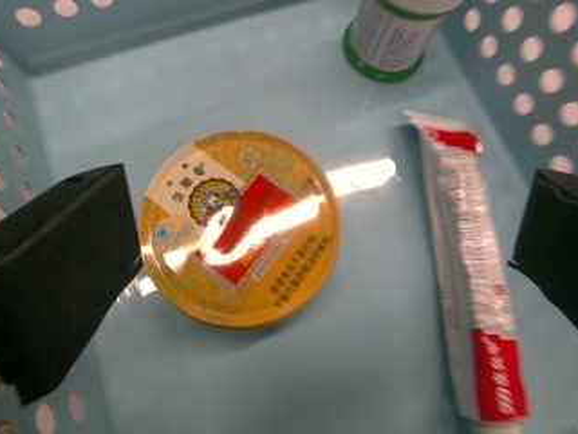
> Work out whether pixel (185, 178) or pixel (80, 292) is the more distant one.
pixel (185, 178)
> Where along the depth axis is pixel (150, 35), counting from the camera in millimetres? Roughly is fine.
184 millimetres
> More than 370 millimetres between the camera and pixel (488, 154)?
no
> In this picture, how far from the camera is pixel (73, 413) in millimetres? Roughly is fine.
121 millimetres
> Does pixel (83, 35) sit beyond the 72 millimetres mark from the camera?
yes
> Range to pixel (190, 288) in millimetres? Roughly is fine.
130 millimetres
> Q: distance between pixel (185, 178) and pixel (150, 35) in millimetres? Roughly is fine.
89 millimetres
